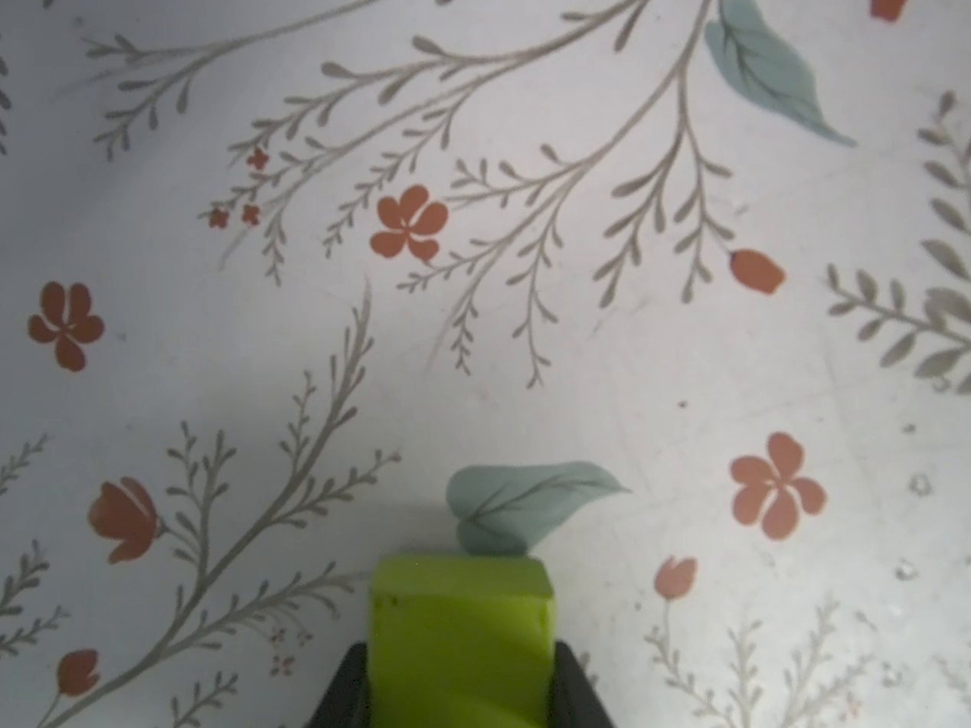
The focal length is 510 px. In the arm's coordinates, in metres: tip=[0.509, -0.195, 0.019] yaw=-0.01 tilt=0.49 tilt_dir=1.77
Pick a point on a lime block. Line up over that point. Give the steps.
Lime block: pixel (462, 722)
Spot straight below the gripper: (452, 668)
Offset right in the image ≈ 0.003 m
Offset up in the image ≈ 0.000 m
Image right, in the arm's axes = (cos(yaw), sin(yaw)) = (cos(-0.01), sin(-0.01)) = (1.000, -0.010)
Image up, in the arm's axes = (-sin(yaw), cos(yaw)) = (0.010, 1.000)
Move = offset right · image right + offset up · image up = 0.003 · (1.000, -0.010) + 0.000 · (0.010, 1.000) = (0.003, 0.000) m
Target = tip + move = (0.509, -0.195) + (0.003, 0.000) = (0.512, -0.195) m
Distance to move = √(0.003² + 0.000²) = 0.003 m
Lined up already (within 0.02 m)? 0.003 < 0.02, so yes
